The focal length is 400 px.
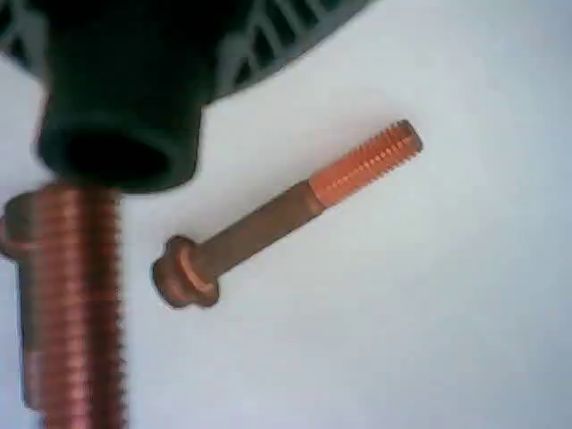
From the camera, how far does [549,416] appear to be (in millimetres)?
186

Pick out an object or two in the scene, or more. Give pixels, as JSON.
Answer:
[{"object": "short black round sleeve", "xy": [112, 116]}]

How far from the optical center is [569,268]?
226mm

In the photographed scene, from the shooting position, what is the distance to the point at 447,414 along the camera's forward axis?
0.186m
